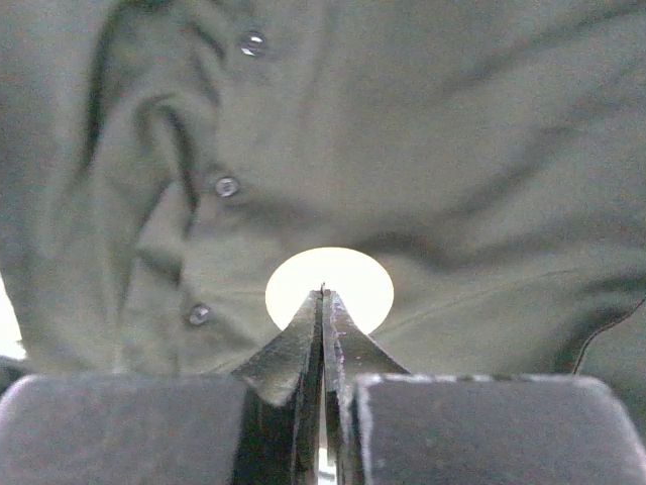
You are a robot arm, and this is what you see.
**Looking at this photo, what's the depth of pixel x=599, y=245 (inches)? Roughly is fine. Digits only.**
9

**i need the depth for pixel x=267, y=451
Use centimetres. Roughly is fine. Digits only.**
5

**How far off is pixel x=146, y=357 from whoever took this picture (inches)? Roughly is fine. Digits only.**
12

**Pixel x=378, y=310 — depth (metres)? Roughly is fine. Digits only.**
0.15

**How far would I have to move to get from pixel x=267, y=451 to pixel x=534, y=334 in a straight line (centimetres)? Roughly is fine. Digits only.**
26

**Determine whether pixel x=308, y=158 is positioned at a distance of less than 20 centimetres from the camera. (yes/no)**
no

